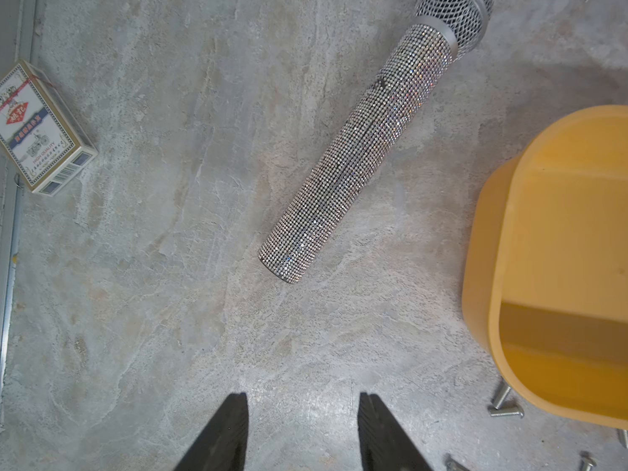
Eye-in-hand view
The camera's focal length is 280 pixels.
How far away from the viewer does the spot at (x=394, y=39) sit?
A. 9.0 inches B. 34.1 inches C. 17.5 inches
A. 9.0 inches
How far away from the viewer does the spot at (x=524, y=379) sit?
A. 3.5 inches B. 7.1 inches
B. 7.1 inches
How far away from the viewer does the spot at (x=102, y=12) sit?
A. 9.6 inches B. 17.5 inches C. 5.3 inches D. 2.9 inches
A. 9.6 inches
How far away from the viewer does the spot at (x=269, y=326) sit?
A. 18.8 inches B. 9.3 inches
B. 9.3 inches
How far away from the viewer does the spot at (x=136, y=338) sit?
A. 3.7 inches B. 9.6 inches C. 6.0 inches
B. 9.6 inches
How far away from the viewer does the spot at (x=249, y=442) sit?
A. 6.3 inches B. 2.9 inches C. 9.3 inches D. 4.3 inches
C. 9.3 inches
